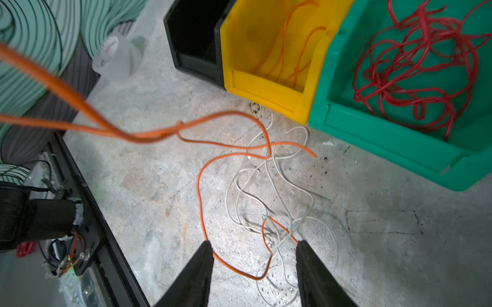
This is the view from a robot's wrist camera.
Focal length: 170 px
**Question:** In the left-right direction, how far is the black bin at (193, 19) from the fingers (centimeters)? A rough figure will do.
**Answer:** left by 9 centimeters

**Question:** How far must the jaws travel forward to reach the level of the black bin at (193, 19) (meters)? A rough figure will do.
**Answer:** 0.27 meters

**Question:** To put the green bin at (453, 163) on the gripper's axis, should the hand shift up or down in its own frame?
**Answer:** up

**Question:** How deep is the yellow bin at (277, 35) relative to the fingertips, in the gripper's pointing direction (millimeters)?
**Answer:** 233 millimeters

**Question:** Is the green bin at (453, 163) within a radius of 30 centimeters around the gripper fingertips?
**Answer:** yes

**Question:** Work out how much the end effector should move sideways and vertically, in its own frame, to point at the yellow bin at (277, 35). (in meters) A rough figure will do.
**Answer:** right by 0.04 meters, then up by 0.12 meters

